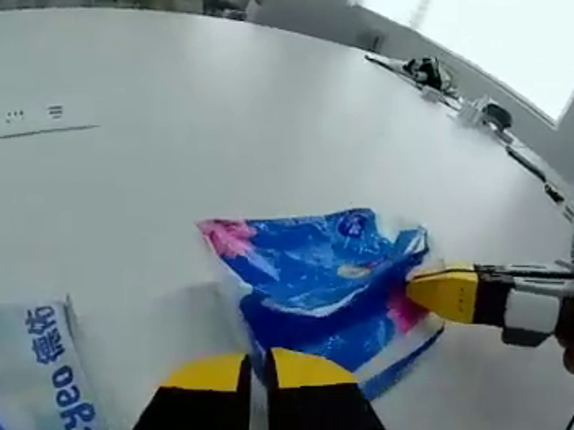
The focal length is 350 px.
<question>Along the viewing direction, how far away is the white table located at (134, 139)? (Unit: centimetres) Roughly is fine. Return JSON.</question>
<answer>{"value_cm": 28}</answer>
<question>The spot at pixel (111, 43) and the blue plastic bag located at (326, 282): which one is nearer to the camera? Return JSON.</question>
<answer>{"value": "blue plastic bag located at (326, 282)"}</answer>
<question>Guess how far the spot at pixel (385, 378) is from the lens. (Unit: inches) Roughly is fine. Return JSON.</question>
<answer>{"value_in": 7}</answer>
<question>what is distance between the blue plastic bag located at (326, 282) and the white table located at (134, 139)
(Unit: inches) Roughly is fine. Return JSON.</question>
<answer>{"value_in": 8}</answer>
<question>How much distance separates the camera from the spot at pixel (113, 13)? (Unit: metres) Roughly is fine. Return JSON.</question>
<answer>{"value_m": 0.62}</answer>
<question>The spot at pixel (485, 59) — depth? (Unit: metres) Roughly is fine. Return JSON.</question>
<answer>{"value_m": 1.74}</answer>
